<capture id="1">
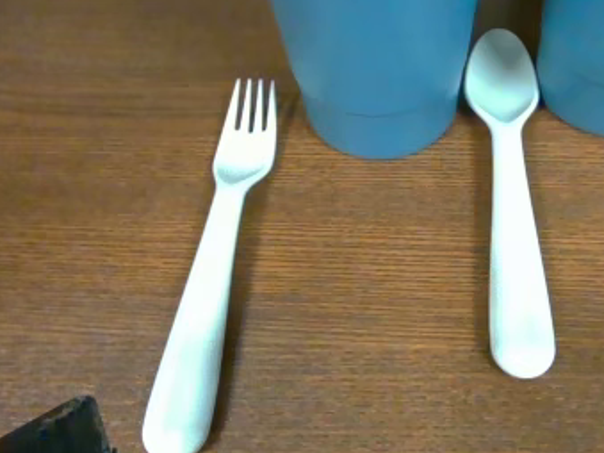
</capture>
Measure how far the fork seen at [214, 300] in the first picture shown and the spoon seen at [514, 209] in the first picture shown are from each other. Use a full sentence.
As the crow flies, the fork seen at [214, 300] in the first picture shown to the spoon seen at [514, 209] in the first picture shown is 11.7 cm.
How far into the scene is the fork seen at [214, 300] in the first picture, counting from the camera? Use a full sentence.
The camera sees the fork seen at [214, 300] in the first picture at a depth of 21.6 cm.
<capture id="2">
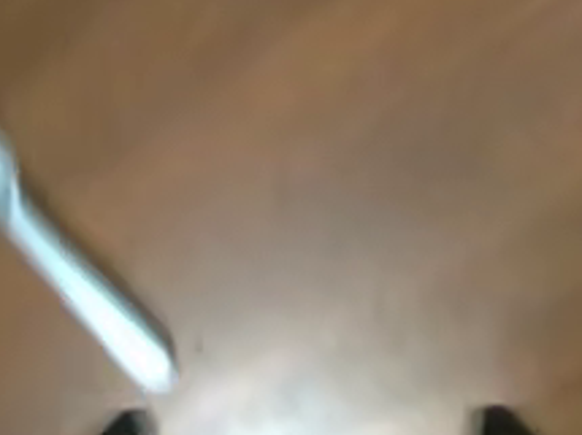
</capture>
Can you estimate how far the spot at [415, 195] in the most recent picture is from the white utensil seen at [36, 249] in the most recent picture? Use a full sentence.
In the real scene, the white utensil seen at [36, 249] in the most recent picture and the spot at [415, 195] in the most recent picture are separated by 17.3 cm, point to point.
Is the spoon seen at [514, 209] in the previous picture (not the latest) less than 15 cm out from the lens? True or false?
False
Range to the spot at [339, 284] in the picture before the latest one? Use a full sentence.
The depth at the spot at [339, 284] in the picture before the latest one is 22.2 cm.
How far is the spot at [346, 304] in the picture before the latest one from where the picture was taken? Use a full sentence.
The spot at [346, 304] in the picture before the latest one appears at a camera distance of 21.7 cm.
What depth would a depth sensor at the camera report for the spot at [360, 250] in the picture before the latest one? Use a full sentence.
The distance between the lens and the spot at [360, 250] in the picture before the latest one is 22.8 cm.
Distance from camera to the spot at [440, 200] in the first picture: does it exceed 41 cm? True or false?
False
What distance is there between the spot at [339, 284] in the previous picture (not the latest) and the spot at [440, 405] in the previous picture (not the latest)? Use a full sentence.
The distance separating the spot at [339, 284] in the previous picture (not the latest) and the spot at [440, 405] in the previous picture (not the latest) is roughly 5.9 cm.
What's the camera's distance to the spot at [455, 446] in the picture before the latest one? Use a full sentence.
Seen from the camera, the spot at [455, 446] in the picture before the latest one lies at a depth of 18.4 cm.
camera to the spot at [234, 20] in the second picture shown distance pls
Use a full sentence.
The z-distance from the camera to the spot at [234, 20] in the second picture shown is 34.3 cm.
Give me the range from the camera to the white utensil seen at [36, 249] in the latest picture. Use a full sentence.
In camera coordinates, the white utensil seen at [36, 249] in the latest picture has a depth of 40.3 cm.
